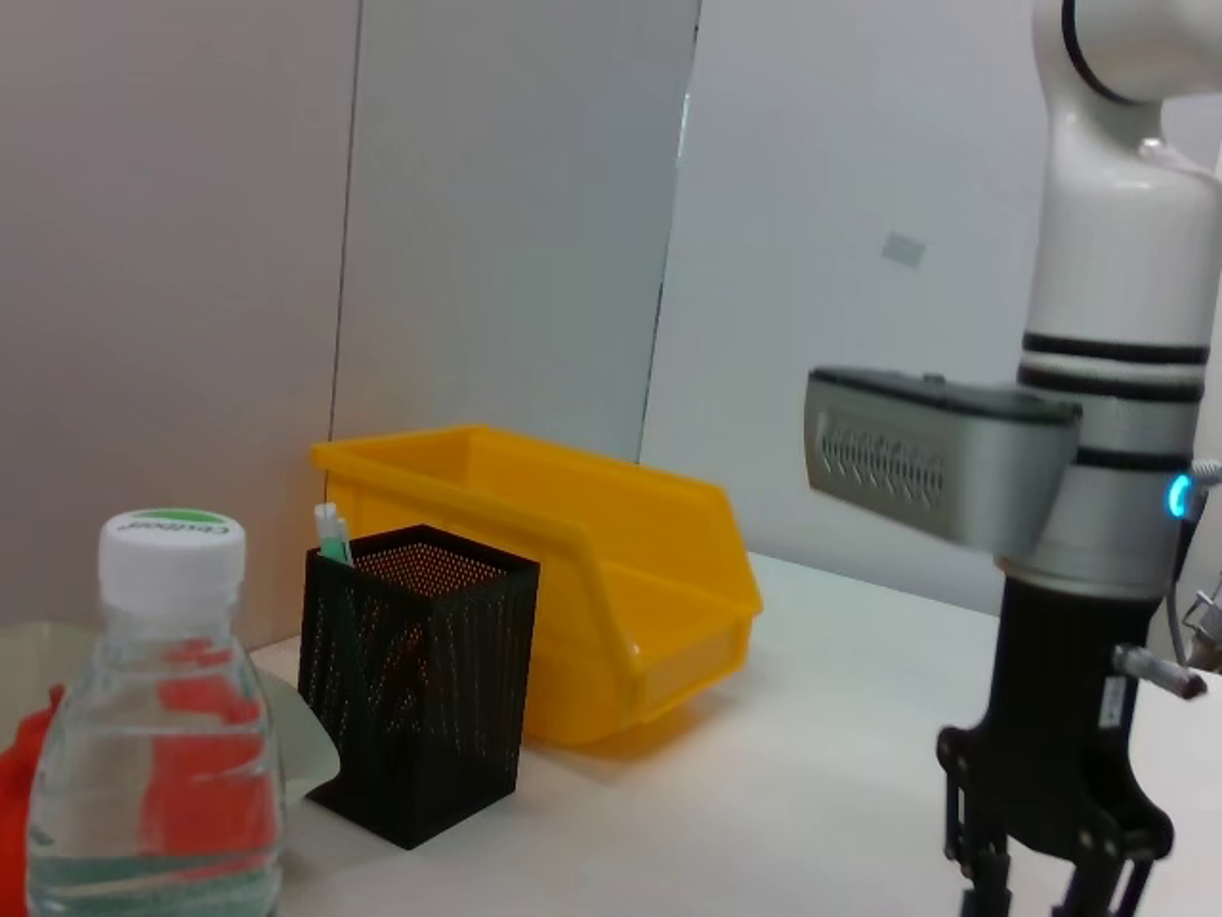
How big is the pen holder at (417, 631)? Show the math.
Real size ≈ 14.1 cm
Edges: (398, 844), (426, 529)
Apparent size = √((426 - 398)² + (844 - 529)²) = 316 px
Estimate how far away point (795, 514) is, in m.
0.999
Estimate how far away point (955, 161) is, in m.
0.904
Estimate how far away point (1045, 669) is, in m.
0.366
